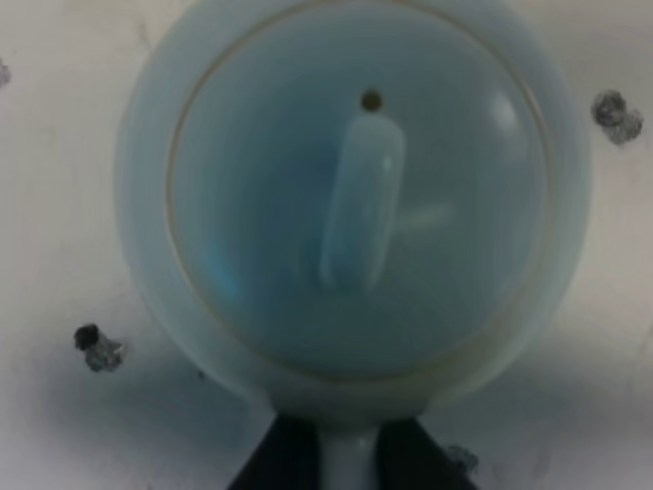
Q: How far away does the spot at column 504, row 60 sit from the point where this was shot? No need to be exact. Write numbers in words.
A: six inches
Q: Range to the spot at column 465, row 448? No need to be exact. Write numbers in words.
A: six inches
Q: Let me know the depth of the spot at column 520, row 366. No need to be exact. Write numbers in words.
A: six inches
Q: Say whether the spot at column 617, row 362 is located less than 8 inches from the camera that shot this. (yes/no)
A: yes
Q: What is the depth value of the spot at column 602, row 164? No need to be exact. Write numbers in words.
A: six inches
